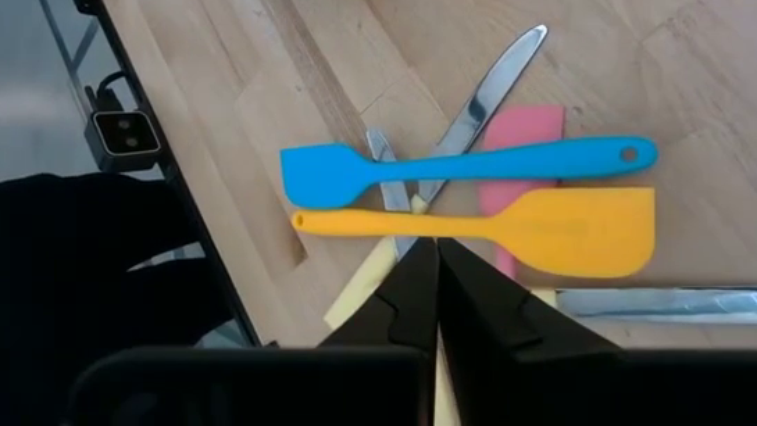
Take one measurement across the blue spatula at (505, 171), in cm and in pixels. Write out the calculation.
True size ≈ 20.5 cm
Edges: (282, 177), (648, 168)
Size in pixels = √((648 - 282)² + (177 - 168)²) = 366 px
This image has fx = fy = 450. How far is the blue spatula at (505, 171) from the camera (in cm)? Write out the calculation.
Distance = focal length · true size / size in pixels = 450 · 20.5 / 366 = 25.2 cm
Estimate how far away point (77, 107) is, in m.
2.16
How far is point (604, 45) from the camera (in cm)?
20.2
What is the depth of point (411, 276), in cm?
8.2
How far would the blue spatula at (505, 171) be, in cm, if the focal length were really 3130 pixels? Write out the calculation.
Distance = focal length · true size / size in pixels = 3130 · 20.5 / 366 = 175.3 cm
